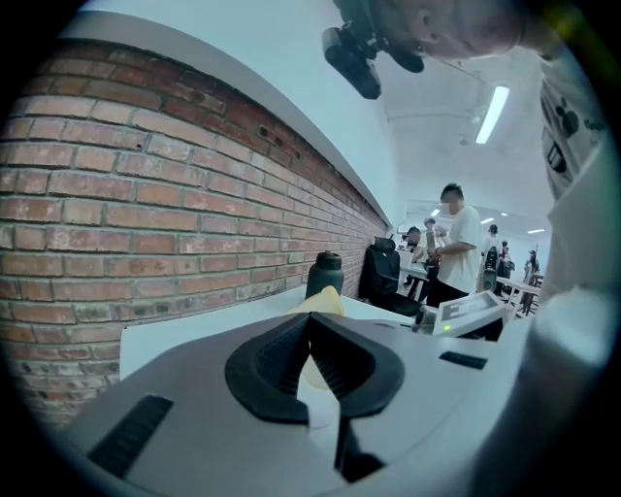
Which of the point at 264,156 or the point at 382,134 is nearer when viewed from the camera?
the point at 264,156

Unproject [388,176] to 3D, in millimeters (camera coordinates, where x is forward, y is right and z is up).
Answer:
(1670, 1030, 910)

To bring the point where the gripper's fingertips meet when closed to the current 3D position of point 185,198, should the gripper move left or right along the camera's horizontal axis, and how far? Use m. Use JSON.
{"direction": "left", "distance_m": 0.320}

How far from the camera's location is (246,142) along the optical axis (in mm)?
389

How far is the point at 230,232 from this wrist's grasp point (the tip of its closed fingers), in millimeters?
403

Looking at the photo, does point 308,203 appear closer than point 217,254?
No

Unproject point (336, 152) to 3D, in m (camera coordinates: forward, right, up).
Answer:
(0.599, 0.122, 0.426)

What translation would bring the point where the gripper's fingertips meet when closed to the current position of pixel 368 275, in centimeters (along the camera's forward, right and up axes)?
(146.8, 65.8, -28.1)

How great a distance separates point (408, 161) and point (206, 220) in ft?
12.769

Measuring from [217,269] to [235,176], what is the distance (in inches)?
11.29

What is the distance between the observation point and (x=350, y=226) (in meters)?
1.183

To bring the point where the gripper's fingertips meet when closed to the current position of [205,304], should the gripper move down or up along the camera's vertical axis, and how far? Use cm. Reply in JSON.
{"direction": "down", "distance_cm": 12.4}

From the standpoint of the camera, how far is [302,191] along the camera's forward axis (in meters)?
0.642

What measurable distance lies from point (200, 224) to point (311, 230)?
514mm

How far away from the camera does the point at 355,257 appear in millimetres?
1427

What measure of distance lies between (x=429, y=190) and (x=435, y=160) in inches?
27.48

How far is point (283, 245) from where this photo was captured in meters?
0.608

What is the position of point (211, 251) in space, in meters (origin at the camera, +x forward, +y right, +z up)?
(0.373, -0.282, -0.018)

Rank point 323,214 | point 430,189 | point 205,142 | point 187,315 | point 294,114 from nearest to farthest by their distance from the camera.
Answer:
point 205,142
point 187,315
point 294,114
point 323,214
point 430,189

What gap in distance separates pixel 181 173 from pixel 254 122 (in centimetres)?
29.1

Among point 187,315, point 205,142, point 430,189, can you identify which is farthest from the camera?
point 430,189

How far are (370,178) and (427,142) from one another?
2622 mm

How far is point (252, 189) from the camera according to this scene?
0.448m

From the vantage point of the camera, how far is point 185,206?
0.978 ft

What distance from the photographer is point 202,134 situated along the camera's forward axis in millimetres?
281

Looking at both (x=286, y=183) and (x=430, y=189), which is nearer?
(x=286, y=183)

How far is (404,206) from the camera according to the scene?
3.026 metres
